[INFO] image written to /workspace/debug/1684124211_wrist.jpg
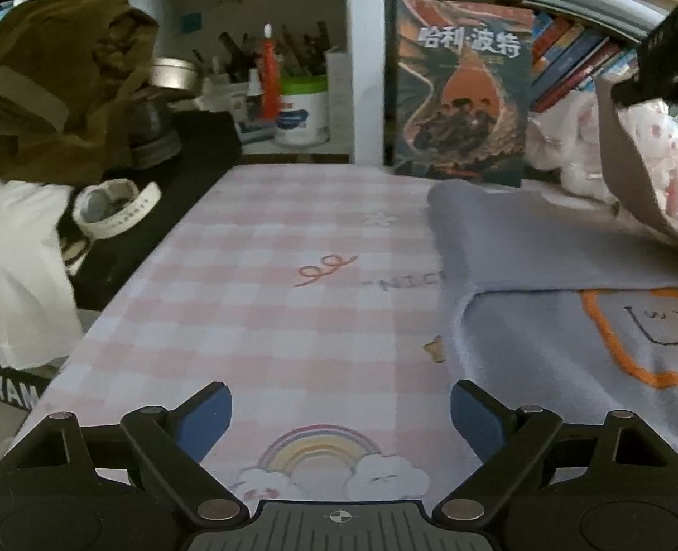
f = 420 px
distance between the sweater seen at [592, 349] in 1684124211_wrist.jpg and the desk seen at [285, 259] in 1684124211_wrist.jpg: 25.1 centimeters
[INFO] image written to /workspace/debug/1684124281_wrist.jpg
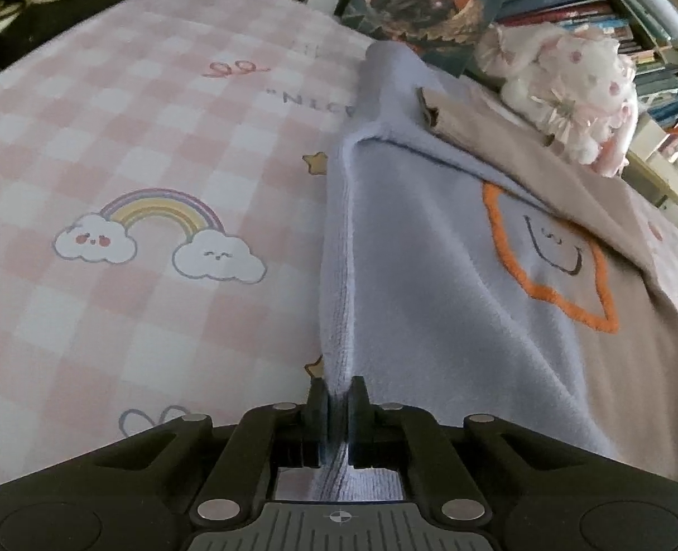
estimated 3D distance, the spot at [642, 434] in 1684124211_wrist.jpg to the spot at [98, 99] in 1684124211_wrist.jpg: 52.0 centimeters
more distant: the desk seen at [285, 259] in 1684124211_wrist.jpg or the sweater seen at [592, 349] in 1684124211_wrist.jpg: The desk
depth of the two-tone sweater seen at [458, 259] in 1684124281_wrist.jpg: 22.6 centimeters
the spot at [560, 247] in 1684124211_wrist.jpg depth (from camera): 34.5 centimeters
